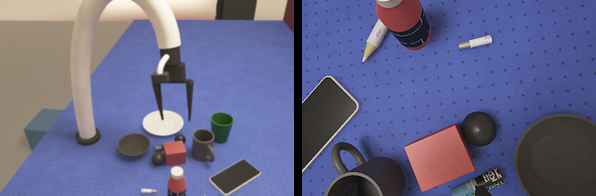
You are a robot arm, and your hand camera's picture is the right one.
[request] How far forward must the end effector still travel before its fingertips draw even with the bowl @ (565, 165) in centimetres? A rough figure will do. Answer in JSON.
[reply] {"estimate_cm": 13}
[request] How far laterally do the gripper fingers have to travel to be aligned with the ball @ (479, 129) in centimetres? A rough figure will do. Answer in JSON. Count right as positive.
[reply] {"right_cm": 6}
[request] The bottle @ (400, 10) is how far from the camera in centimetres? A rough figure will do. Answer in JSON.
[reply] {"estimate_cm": 22}
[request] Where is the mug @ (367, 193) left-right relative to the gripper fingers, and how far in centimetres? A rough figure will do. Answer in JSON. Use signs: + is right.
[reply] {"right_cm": -8}
